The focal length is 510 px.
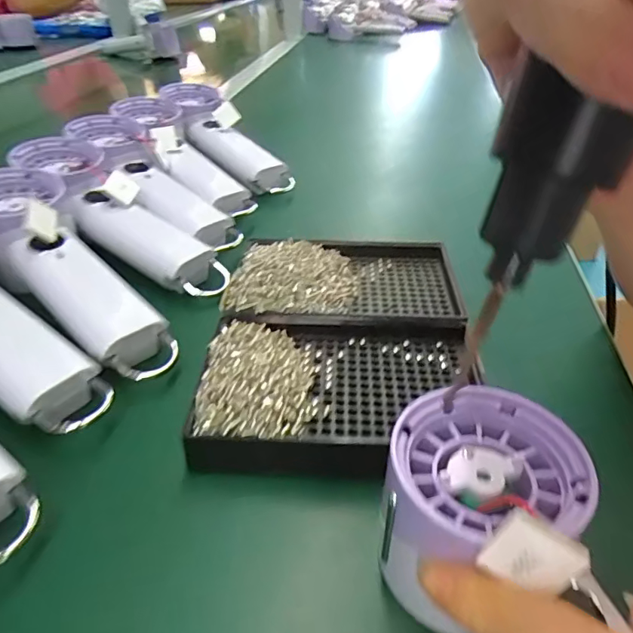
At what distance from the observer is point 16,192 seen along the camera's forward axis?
0.344m

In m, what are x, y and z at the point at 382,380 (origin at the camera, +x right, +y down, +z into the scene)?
(0.033, 0.032, 0.251)

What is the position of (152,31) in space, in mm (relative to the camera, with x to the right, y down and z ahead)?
(-325, -565, 1039)

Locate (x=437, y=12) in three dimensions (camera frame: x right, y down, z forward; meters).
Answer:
(0.346, -0.865, 1.491)

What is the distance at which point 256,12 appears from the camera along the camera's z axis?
2.358m

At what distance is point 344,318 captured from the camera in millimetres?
282

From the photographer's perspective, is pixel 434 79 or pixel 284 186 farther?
pixel 434 79

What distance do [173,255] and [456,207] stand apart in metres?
1.467

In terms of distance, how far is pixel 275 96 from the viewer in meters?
1.135

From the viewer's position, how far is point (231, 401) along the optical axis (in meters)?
0.223

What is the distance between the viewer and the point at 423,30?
1.366 metres

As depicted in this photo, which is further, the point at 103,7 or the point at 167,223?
the point at 103,7

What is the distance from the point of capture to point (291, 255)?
1.071 ft

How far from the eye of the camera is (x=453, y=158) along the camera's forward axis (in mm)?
1610

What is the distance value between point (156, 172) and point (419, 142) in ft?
4.199

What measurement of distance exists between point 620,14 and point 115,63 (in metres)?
1.230

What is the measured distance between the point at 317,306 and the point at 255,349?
0.054 m

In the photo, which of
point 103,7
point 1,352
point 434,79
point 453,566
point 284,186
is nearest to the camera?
point 453,566

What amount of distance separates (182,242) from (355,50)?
106.6cm

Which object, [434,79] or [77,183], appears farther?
[434,79]

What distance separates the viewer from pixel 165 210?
37.5 centimetres

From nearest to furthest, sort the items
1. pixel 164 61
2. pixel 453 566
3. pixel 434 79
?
1. pixel 453 566
2. pixel 164 61
3. pixel 434 79

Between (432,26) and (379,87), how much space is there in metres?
0.270
